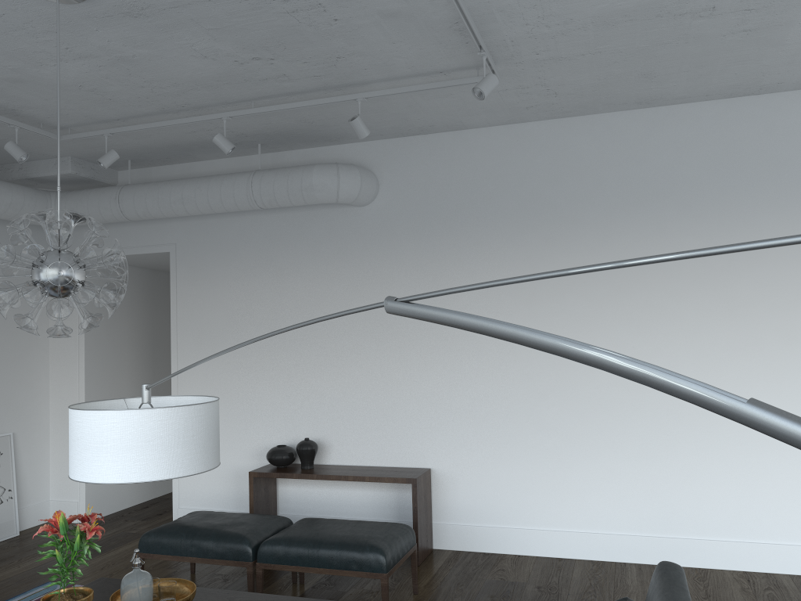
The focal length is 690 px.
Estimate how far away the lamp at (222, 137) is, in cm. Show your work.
Opposite edges: (222, 118), (233, 149)
Physical size: about 22.4 cm
Apparent size = sqrt((233 - 222)^2 + (149 - 118)^2) = 33 px
Distance = focal length * physical size / apparent size = 690 * 22.4 / 33 = 468.4 cm
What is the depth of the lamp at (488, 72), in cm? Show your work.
Opposite edges: (486, 52), (476, 98)
Physical size: about 25.4 cm
Apparent size = sqrt((486 - 476)^2 + (98 - 52)^2) = 47 px
Distance = focal length * physical size / apparent size = 690 * 25.4 / 47 = 372.9 cm
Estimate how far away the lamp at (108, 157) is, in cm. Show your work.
Opposite edges: (100, 165), (116, 151)
Physical size: about 15.4 cm
Apparent size = sqrt((116 - 100)^2 + (165 - 151)^2) = 21 px
Distance = focal length * physical size / apparent size = 690 * 15.4 / 21 = 506.0 cm
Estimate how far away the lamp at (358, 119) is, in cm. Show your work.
Opposite edges: (357, 99), (368, 135)
Physical size: about 23.6 cm
Apparent size = sqrt((368 - 357)^2 + (135 - 99)^2) = 38 px
Distance = focal length * physical size / apparent size = 690 * 23.6 / 38 = 428.5 cm
